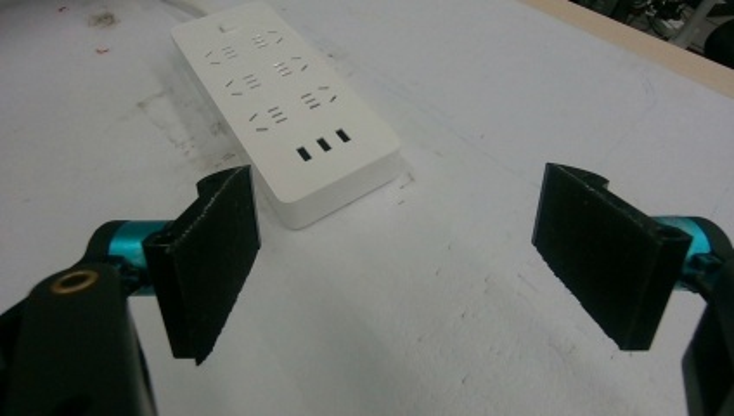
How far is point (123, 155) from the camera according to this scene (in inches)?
10.47

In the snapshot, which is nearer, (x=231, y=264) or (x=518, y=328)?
(x=231, y=264)

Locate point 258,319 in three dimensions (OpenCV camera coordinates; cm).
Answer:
(-5.7, 6.0, 19.9)

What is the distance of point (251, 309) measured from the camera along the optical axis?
20.3 cm

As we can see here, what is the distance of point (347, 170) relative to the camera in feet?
0.720

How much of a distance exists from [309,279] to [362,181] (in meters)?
0.067

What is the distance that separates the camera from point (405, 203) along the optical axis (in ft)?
0.794

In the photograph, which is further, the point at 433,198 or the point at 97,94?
the point at 97,94

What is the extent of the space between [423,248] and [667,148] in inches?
7.91

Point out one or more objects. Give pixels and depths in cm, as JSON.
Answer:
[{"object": "white rectangular power strip", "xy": [286, 104], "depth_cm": 25.2}]

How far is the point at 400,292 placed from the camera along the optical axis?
208 millimetres

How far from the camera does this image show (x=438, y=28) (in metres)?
0.359

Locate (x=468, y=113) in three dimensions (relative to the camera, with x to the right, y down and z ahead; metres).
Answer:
(0.079, -0.073, 0.291)

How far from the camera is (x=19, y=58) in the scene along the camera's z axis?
32.9 centimetres

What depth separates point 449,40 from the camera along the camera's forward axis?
346 mm

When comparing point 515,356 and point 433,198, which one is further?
point 433,198

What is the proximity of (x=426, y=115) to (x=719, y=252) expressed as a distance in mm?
230

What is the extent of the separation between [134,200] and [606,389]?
290 millimetres
